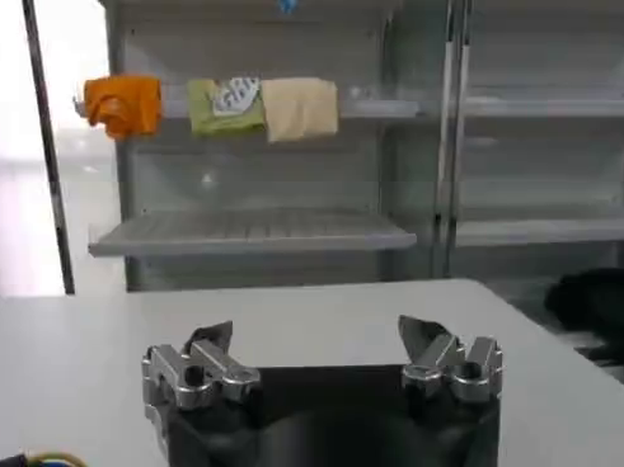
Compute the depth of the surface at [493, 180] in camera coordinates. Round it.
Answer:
1.6 metres
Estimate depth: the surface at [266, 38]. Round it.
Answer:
1.4 metres
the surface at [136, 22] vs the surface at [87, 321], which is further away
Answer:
the surface at [136, 22]
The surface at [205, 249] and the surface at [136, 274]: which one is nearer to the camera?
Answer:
the surface at [205, 249]
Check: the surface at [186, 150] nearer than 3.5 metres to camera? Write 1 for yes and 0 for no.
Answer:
1
